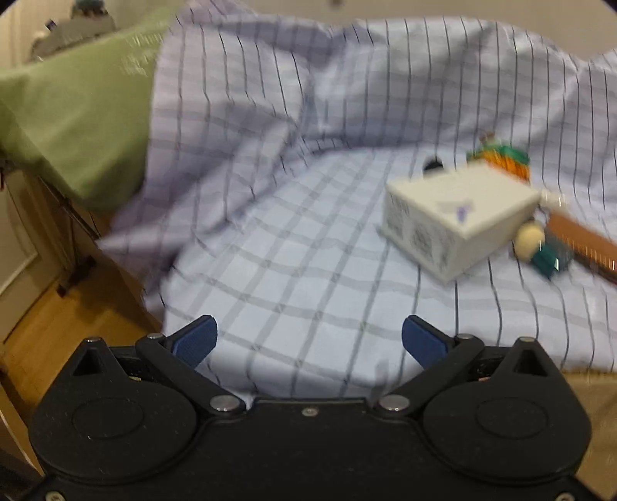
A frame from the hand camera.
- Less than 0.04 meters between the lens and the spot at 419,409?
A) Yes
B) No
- B)
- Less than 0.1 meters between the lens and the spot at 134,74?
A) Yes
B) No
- B)
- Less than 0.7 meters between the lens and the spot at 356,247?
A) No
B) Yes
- B)
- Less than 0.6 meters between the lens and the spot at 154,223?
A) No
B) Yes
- B)
